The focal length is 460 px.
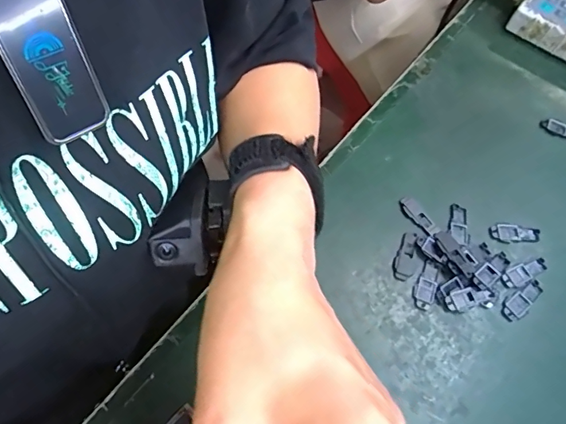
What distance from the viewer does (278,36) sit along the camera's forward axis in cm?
29.8

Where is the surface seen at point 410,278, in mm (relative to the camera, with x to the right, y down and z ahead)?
(96, 50, 353)

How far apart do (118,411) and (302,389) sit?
198 mm

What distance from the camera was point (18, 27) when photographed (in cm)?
14.7

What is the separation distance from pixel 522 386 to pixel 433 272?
0.094m

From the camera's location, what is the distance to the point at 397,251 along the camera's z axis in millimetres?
362

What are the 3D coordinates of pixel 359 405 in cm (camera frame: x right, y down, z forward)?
(2.4, 6.1, 14.8)

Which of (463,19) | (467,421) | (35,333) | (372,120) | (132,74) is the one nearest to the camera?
(132,74)

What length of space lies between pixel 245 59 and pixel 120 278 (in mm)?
156

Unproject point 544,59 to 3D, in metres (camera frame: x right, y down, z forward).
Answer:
(0.262, -0.154, 0.459)

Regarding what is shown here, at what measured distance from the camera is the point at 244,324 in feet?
0.542

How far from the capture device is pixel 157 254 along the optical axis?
0.769 feet

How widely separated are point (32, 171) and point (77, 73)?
0.043 meters

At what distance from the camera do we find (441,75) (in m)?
0.442

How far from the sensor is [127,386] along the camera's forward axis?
0.308m

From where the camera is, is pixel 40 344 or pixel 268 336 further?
pixel 40 344

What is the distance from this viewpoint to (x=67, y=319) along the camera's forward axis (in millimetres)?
228

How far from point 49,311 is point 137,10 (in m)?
0.142

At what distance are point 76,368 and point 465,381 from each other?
0.257 metres

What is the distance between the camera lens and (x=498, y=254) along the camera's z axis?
1.201ft

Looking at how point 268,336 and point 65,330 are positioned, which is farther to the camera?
point 65,330

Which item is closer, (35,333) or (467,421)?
(35,333)

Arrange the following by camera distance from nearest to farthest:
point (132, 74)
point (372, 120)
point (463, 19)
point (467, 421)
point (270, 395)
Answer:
point (270, 395)
point (132, 74)
point (467, 421)
point (372, 120)
point (463, 19)
